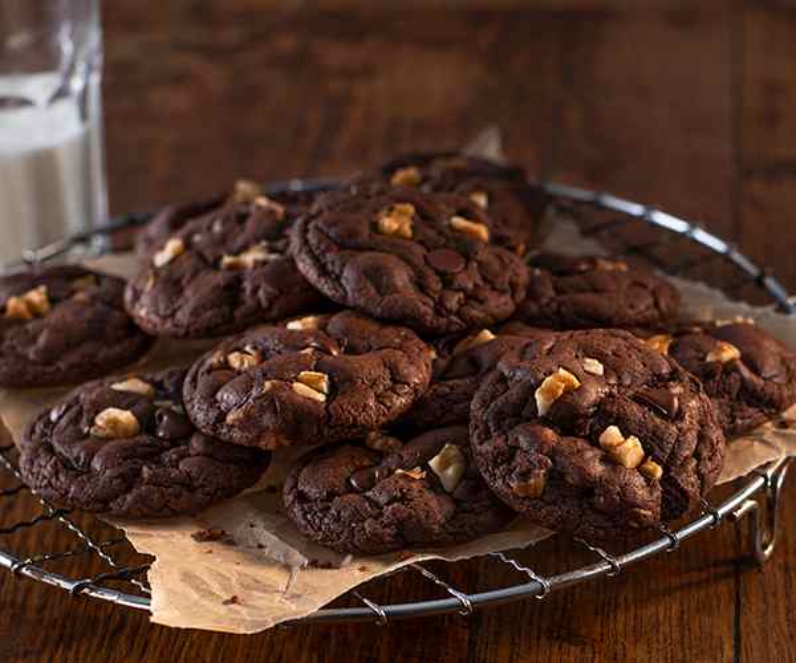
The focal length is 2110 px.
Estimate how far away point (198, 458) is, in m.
0.63
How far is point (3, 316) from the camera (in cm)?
70.3
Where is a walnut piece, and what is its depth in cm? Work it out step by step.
Pixel: (250, 257)
Edges: (220, 265), (279, 253)
Size in the image = √((279 - 220)² + (265 - 253)²) = 60 px
True size ≈ 1.9 cm
Depth = focal length × true size / size in the image = 2110 × 1.9 / 60 = 66.8 cm
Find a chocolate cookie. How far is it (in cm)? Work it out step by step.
Pixel: (595, 434)
Edges: (472, 413), (722, 455)
Size in the image = √((722 - 472)² + (455 - 413)²) = 254 px
True size ≈ 7.2 cm
Depth = focal length × true size / size in the image = 2110 × 7.2 / 254 = 59.8 cm
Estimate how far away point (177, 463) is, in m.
0.63
